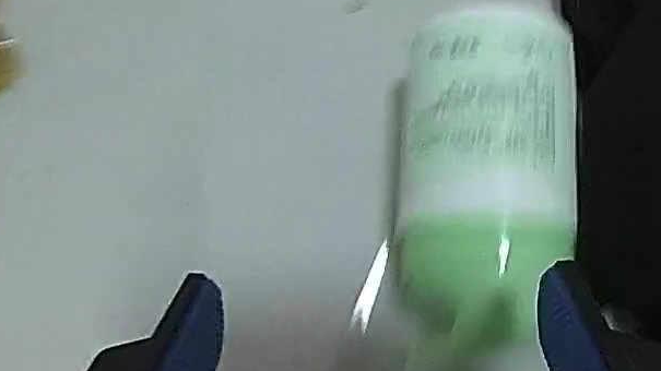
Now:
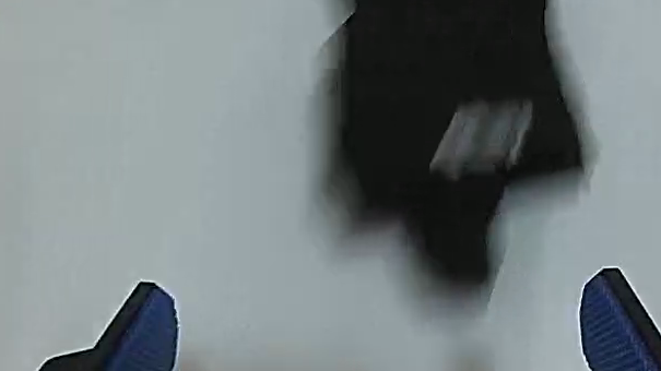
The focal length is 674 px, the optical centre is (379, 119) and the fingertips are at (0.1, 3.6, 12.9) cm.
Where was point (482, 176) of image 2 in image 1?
out of view
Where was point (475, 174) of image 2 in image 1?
out of view
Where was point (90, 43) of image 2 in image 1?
[272, 41]
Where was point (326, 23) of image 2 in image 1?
[546, 54]
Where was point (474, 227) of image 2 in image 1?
out of view
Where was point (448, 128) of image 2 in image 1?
out of view
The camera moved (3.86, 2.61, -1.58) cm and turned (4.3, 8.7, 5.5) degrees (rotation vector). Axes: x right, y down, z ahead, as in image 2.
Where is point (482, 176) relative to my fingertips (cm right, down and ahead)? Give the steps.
Match in image 1: out of view, so can't triangulate
Estimated depth ≈ 16.8 cm
Right of the camera = (x − centre x) × depth / focal length = (482 − 379) × 16.8 / 674 = 2.6 cm
Down from the camera = (y − centre y) × depth / focal length = (176 − 119) × 16.8 / 674 = 1.4 cm
Offset = (right, down, depth) − fingertips = (2.6, 1.4, 16.8) − (0.1, 3.6, 12.9) = (2.5, -2.2, 3.9) cm
Between the fingers? no
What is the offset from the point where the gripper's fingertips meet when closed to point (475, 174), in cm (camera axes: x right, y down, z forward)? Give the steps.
Match in image 1: out of view, so can't triangulate
Estimated depth ≈ 16.7 cm
Right of the camera = (x − centre x) × depth / focal length = (475 − 379) × 16.7 / 674 = 2.4 cm
Down from the camera = (y − centre y) × depth / focal length = (174 − 119) × 16.7 / 674 = 1.4 cm
Offset = (right, down, depth) − fingertips = (2.4, 1.4, 16.7) − (0.1, 3.6, 12.9) = (2.3, -2.2, 3.8) cm
Between the fingers? no
